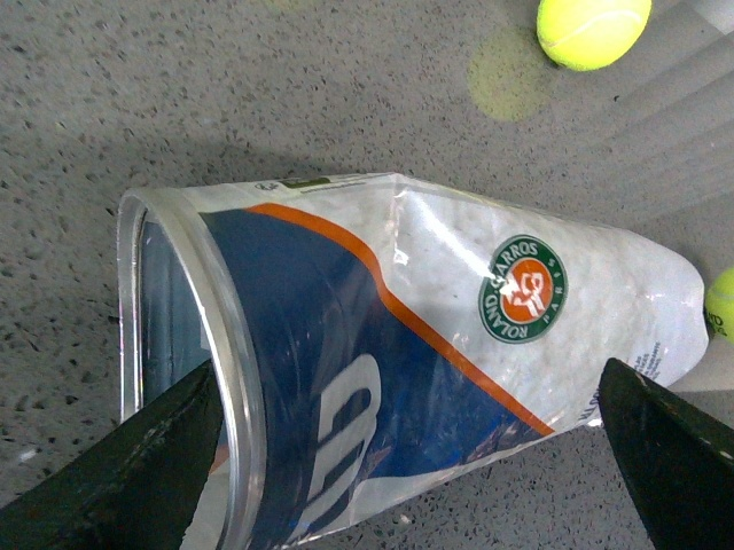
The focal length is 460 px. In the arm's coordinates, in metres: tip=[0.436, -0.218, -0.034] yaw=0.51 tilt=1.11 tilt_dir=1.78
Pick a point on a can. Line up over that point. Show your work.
Can: at (388, 361)
Spot straight below the gripper: (385, 386)
Gap right in the picture ~ 0.000 m
Gap up in the picture ~ 0.006 m
Picture right, in the arm's axes = (cos(yaw), sin(yaw)) = (cos(0.51), sin(0.51)) = (0.873, 0.488)
Picture up, in the arm's axes = (-sin(yaw), cos(yaw)) = (-0.488, 0.873)
Move = gap right * picture right + gap up * picture up = 0.000 * (0.873, 0.488) + 0.006 * (-0.488, 0.873) = (-0.003, 0.005) m
Target = tip + move = (0.436, -0.218) + (-0.003, 0.005) = (0.433, -0.213) m
Length of the move = sqrt((-0.003)**2 + 0.005**2) = 0.006 m
Lined up before moving (within 0.02 m)? 0.006 < 0.02, so yes
